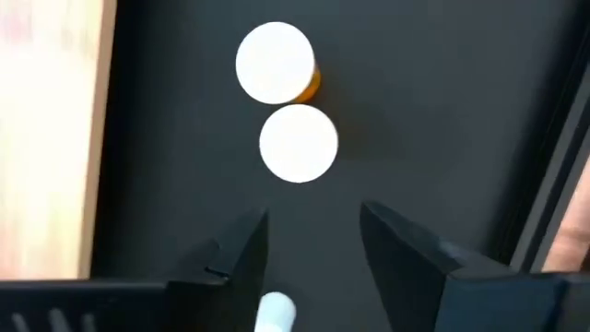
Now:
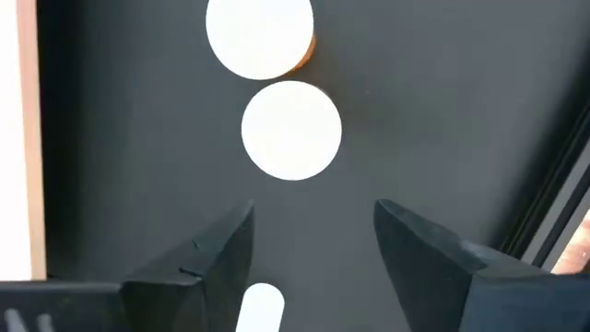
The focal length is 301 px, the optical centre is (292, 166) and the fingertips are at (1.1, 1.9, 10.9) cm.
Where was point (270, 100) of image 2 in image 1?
[282, 119]
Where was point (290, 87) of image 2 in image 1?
[297, 109]
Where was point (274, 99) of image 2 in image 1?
[285, 119]
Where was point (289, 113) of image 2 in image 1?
[295, 128]
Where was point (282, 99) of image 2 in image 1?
[291, 118]
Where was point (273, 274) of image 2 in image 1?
[286, 282]
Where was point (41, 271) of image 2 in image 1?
[86, 271]
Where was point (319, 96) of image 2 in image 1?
[319, 115]
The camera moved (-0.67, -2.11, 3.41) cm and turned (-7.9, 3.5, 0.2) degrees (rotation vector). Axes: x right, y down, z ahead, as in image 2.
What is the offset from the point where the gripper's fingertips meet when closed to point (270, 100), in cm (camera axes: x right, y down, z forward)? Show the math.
Match in image 1: (282, 119)
Lens distortion: small
Corrected for the turn = (282, 119) rotated by (7.9, -3.5, -0.2) degrees = (263, 75)
Shift in y = 75 − 100 = -25 px
Pixels from centre = 75 − 166 = -91 px
Depth = (focal length × move down − pixels from centre × move ahead) ÷ shift = (301 × (-2.11) − (-91) × 3.41) ÷ (-25) = (-635.11 − (-310.31)) ÷ (-25) = -324.8 ÷ (-25) = 13.0 cm
Right of the camera = (x − centre x) × depth ÷ focal length = (270 − 292) × 13.0 ÷ 301 = -1.0 cm
Down from the camera = (y − centre y) × depth ÷ focal length = (100 − 166) × 13.0 ÷ 301 = -2.9 cm
Offset = (right, down, depth) − fingertips = (-1.0, -2.9, 13.0) − (1.1, 1.9, 10.9) = (-2.1, -4.8, 2.1) cm
Between the fingers? no
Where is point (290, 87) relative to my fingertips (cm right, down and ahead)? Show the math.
Match in image 1: (297, 109)
Lens distortion: small
Corrected for the turn = (297, 109) rotated by (7.9, -3.5, -0.2) degrees = (278, 64)
Shift in y = 64 − 87 = -23 px
Pixels from centre = 64 − 166 = -102 px
Depth = (focal length × move down − pixels from centre × move ahead) ÷ shift = (301 × (-2.11) − (-102) × 3.41) ÷ (-23) = (-635.11 − (-347.82)) ÷ (-23) = -287.29 ÷ (-23) = 12.5 cm
Right of the camera = (x − centre x) × depth ÷ focal length = (290 − 292) × 12.5 ÷ 301 = -0.1 cm
Down from the camera = (y − centre y) × depth ÷ focal length = (87 − 166) × 12.5 ÷ 301 = -3.3 cm
Offset = (right, down, depth) − fingertips = (-0.1, -3.3, 12.5) − (1.1, 1.9, 10.9) = (-1.2, -5.2, 1.6) cm
Between the fingers? no
